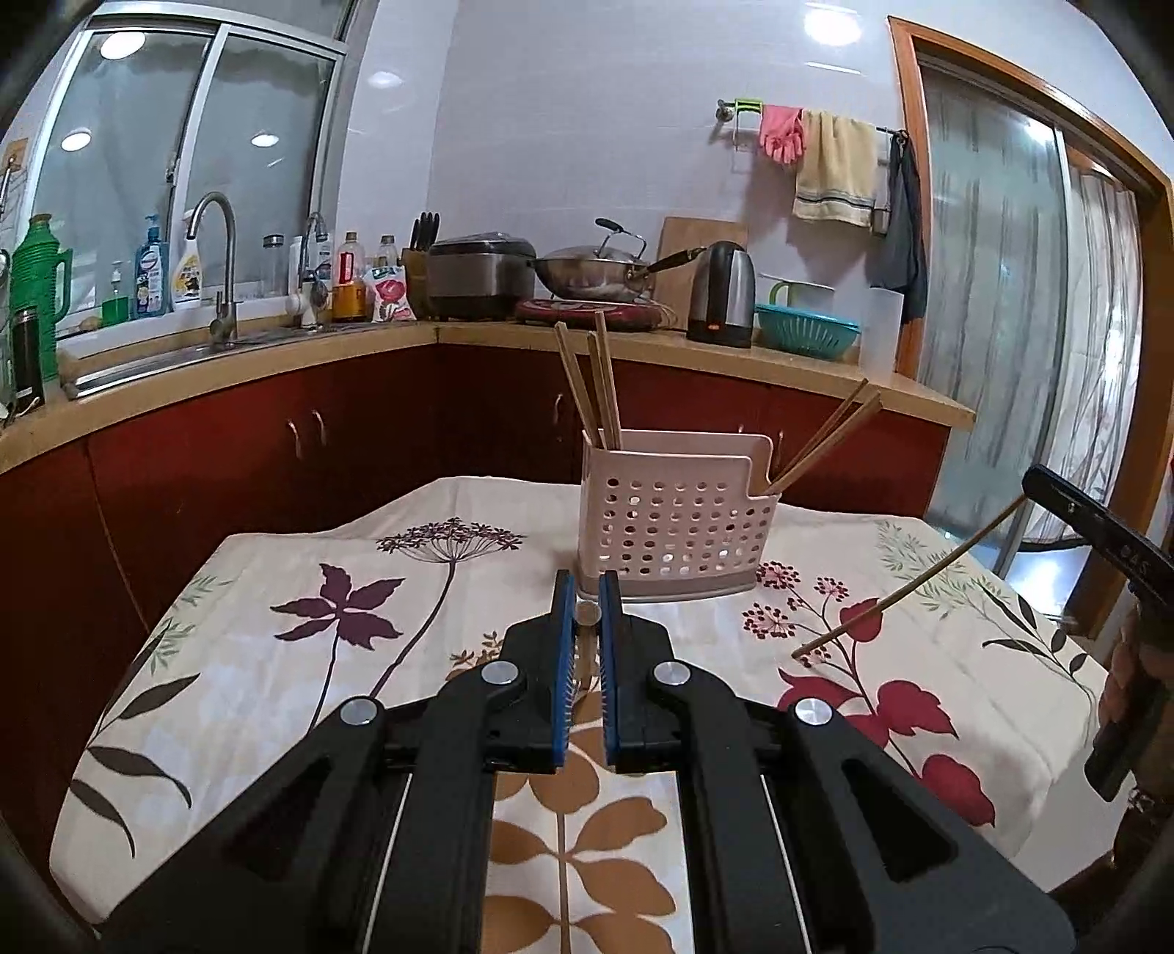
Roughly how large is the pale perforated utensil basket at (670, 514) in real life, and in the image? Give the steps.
Real span ≈ 15.7 cm
Edges: (674, 599), (681, 432)
Span in pixels = √((681 − 674)² + (599 − 432)²) = 167 px
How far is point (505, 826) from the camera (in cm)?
19.5
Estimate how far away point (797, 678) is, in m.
0.314
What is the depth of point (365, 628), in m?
0.332
